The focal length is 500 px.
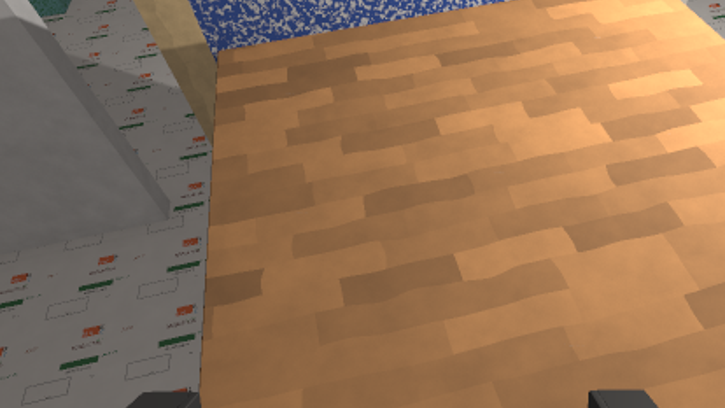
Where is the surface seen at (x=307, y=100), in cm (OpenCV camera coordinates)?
(-7.7, -15.2, 78.1)

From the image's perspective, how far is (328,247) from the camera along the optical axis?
583mm

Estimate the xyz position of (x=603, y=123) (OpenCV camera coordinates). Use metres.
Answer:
(0.329, -0.111, 0.648)

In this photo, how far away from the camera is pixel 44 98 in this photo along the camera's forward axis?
1.239 meters

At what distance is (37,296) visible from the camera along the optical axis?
56.70 inches

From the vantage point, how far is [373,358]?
48.0 cm

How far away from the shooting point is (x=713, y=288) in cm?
45.9

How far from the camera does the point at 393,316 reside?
1.664ft

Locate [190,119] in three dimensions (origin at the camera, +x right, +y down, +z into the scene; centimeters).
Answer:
(-58.4, -28.4, 187.7)

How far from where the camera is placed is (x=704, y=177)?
556mm

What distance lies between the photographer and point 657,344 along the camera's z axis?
432mm

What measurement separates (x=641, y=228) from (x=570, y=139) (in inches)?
6.54

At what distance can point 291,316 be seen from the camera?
53.0cm
